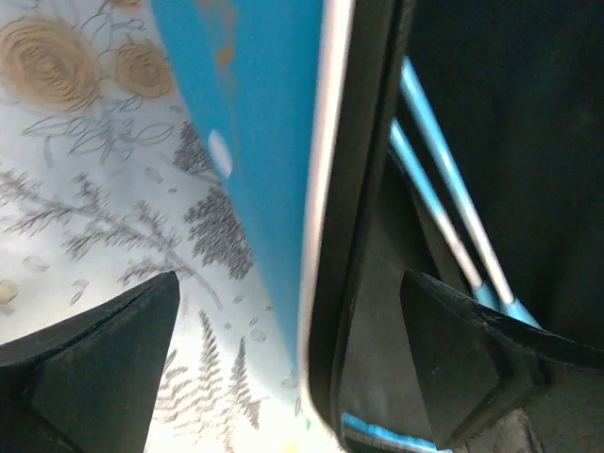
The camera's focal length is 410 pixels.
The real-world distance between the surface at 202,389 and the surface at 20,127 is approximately 0.137 metres.
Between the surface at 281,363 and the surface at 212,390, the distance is 0.044 metres.
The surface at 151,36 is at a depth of 0.198 metres.
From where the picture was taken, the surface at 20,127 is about 0.155 metres away.
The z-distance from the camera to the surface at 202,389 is 0.192 metres.
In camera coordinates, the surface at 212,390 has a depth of 0.195 metres.
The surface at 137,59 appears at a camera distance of 0.192 metres.
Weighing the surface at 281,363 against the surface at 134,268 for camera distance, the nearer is the surface at 134,268.
